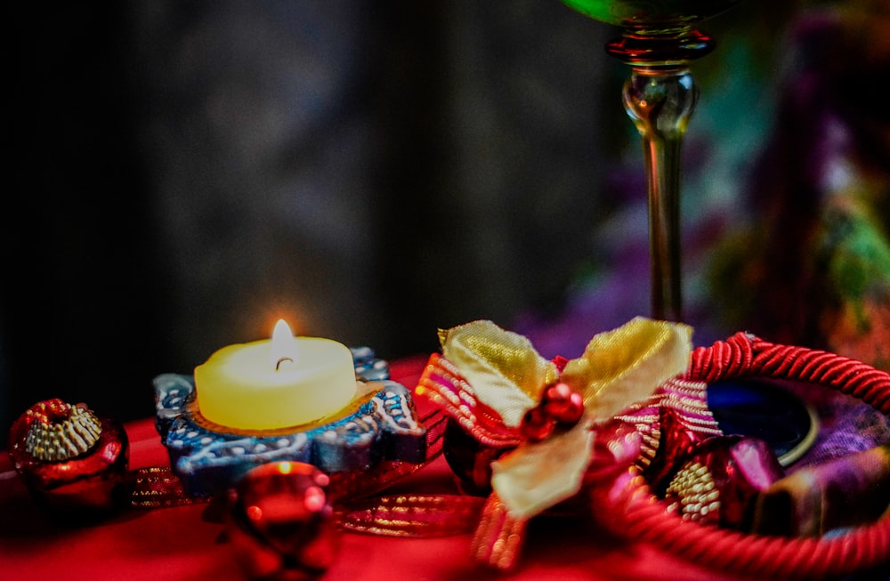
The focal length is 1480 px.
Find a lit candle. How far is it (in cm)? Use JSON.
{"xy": [275, 381], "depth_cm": 35.1}
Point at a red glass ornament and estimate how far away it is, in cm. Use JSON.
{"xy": [69, 461], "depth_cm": 35.1}
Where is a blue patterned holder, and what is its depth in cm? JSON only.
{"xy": [306, 443], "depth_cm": 34.4}
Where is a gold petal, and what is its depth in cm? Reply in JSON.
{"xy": [628, 364], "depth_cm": 34.5}
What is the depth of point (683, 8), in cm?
37.4
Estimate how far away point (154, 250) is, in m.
0.463
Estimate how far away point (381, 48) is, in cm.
47.7
